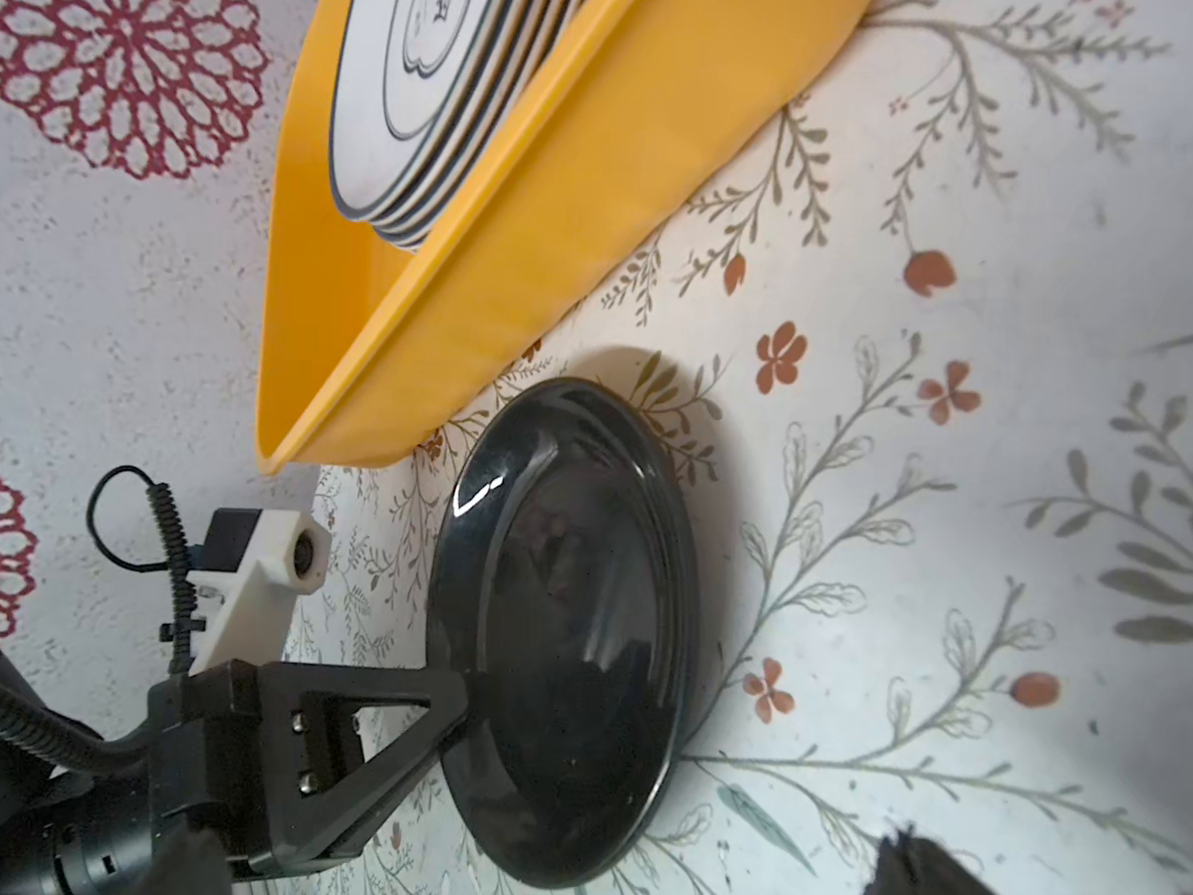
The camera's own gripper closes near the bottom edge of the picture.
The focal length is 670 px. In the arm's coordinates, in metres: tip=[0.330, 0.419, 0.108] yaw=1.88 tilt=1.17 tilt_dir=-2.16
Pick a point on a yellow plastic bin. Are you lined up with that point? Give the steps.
Yellow plastic bin: at (726, 4)
Going straight down, the gripper lands at: (883, 833)
Error right in the picture ≈ 0.025 m (measured in the arm's xy plane; from this camera angle, the point appears left of the landing spot)
Error up in the picture ≈ 0.153 m
Picture right, in the arm's axes = (cos(yaw), sin(yaw)) = (cos(1.88), sin(1.88)) = (-0.304, 0.953)
Picture up, in the arm's axes = (-sin(yaw), cos(yaw)) = (-0.953, -0.304)
Move = error right × picture right + error up × picture up = 0.025 × (-0.304, 0.953) + 0.153 × (-0.953, -0.304) = (-0.153, -0.023) m
New position = tip + move = (0.330, 0.419) + (-0.153, -0.023) = (0.177, 0.396) m
Length of the move = √((-0.153)² + (-0.023)²) = 0.155 m
Lined up (within 0.02 m)? 0.155 ≥ 0.02, so no
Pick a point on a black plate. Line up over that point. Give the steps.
Black plate: at (565, 552)
Going straight down, the gripper lands at: (883, 833)
Error right in the picture ≈ -0.095 m
Error up in the picture ≈ 0.074 m
Picture right, in the arm's axes = (cos(yaw), sin(yaw)) = (cos(1.88), sin(1.88)) = (-0.304, 0.953)
Picture up, in the arm's axes = (-sin(yaw), cos(yaw)) = (-0.953, -0.304)
Move = error right × picture right + error up × picture up = -0.095 × (-0.304, 0.953) + 0.074 × (-0.953, -0.304) = (-0.042, -0.113) m
New position = tip + move = (0.330, 0.419) + (-0.042, -0.113) = (0.288, 0.306) m
Length of the move = √((-0.042)² + (-0.113)²) = 0.121 m
Already lined up (within 0.02 m)? 0.121 ≥ 0.02, so no
